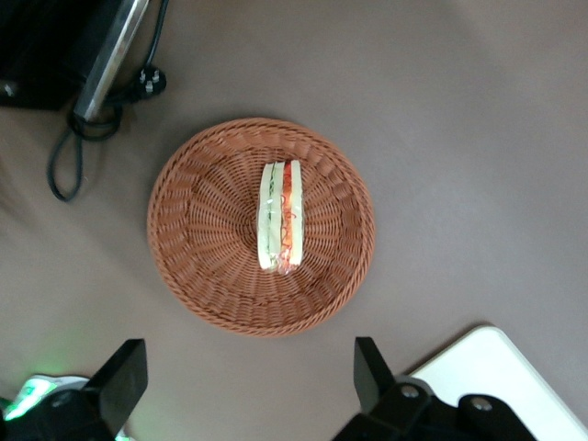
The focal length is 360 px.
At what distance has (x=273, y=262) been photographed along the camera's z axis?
0.389m

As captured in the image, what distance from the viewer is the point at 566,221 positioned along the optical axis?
0.505 m

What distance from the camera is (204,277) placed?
0.514 metres

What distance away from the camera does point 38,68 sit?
0.367 m

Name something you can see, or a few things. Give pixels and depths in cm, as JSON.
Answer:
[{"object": "tray", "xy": [496, 368], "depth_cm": 56.4}, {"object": "plug", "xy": [151, 82], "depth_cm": 44.4}]

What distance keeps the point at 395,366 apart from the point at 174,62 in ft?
1.809

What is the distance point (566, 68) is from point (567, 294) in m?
0.321

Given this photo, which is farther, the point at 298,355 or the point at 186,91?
the point at 298,355

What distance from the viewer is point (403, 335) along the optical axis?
555 mm

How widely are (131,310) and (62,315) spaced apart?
0.110 m

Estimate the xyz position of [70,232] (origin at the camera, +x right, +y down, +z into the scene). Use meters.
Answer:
(-0.331, 0.011, 0.519)

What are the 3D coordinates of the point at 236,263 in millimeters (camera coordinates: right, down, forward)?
(-86, 55, 513)

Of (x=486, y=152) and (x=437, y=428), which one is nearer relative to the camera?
(x=437, y=428)

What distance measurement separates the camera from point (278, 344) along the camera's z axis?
562 mm

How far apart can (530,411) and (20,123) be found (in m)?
0.884

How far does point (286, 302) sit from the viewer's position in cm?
51.9

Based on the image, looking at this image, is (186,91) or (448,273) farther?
(448,273)

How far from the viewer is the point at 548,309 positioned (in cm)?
54.0
